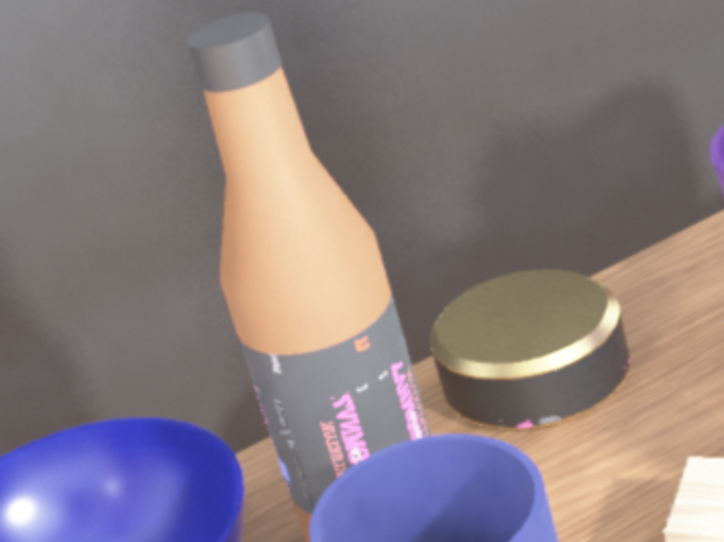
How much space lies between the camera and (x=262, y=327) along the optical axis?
587 millimetres

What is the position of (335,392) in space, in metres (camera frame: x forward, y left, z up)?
(0.595, 0.010, -0.044)

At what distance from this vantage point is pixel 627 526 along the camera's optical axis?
2.113ft

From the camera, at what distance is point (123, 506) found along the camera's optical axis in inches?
27.77

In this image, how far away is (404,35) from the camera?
3.064 ft

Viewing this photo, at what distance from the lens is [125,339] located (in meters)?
0.918

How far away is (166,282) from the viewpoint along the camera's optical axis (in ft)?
3.009

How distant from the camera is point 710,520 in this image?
59.1 cm

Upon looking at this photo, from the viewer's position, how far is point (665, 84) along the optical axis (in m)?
1.031

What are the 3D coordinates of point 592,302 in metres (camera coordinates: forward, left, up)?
(0.724, -0.101, -0.014)

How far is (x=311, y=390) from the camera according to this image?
1.952 feet
